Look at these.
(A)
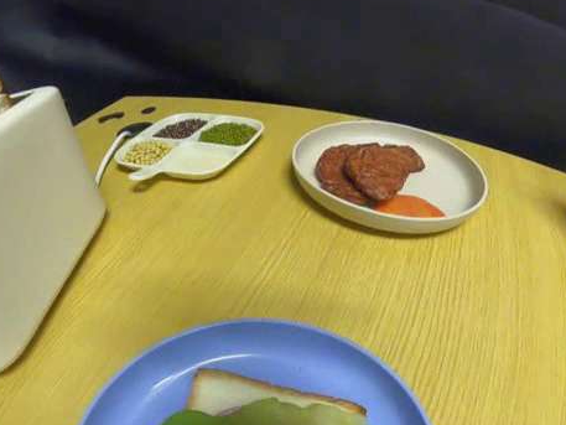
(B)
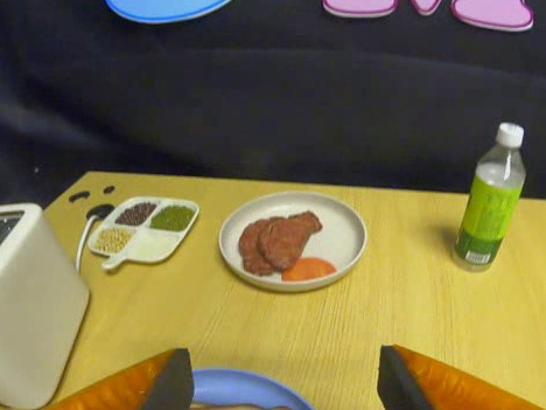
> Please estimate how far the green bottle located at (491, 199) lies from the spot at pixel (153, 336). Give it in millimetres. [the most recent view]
~428 mm
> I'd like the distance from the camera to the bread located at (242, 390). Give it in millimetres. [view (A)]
~194 mm
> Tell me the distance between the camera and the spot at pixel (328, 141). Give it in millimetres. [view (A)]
~464 mm
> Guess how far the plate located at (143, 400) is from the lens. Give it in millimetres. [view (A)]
~197 mm
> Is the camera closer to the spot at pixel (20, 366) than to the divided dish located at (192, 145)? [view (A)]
Yes
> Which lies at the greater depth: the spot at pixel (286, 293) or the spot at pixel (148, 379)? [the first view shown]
The spot at pixel (286, 293)
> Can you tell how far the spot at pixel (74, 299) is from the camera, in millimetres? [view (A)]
~291 mm
